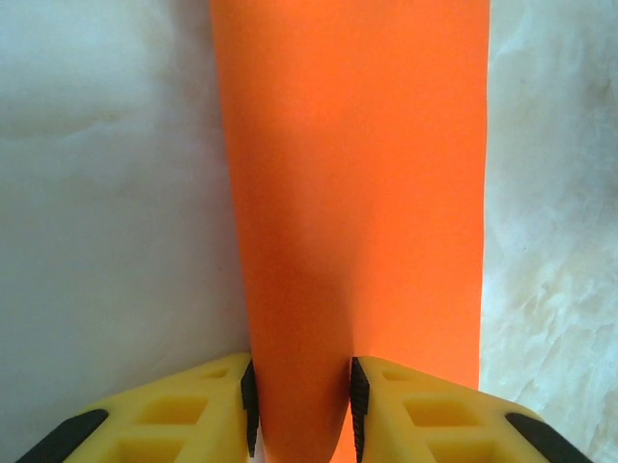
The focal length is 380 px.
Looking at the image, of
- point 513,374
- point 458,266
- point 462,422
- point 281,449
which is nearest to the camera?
point 462,422

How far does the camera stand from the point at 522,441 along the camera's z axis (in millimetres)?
56

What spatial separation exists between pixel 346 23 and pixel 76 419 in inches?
3.59

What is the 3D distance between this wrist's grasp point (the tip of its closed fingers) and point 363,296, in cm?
2.4

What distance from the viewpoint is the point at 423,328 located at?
11.5 cm

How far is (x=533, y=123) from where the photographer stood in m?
0.133

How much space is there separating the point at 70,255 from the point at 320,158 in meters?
0.052

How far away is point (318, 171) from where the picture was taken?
7.9 cm

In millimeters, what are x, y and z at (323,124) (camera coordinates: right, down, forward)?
(4, -23, 79)

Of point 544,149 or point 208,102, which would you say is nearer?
point 208,102

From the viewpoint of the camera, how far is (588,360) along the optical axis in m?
0.189

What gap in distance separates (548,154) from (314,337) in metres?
0.118

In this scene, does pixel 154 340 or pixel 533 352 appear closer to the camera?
pixel 154 340

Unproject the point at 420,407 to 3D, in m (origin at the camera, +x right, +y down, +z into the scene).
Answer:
(0.022, 0.033, 0.071)

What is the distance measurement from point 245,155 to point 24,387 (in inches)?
2.39

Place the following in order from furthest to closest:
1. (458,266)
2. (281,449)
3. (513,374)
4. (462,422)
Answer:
1. (513,374)
2. (458,266)
3. (281,449)
4. (462,422)

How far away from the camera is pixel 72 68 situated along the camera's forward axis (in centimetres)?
6.6

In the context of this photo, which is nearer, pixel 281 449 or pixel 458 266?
pixel 281 449

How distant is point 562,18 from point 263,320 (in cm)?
14.4

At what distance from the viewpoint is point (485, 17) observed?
0.108 meters

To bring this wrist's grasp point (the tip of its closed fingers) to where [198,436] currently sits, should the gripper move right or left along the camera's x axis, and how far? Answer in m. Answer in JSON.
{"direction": "left", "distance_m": 0.017}

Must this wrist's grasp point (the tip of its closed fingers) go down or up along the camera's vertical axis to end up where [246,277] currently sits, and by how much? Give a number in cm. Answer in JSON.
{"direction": "up", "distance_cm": 2.5}

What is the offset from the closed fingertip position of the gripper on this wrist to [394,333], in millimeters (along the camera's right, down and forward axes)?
(25, -6, 14)

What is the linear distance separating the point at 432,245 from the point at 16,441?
0.351ft

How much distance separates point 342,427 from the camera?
99mm

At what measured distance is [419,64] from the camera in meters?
0.097

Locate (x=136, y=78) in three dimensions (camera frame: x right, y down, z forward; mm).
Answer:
(-31, -30, 71)
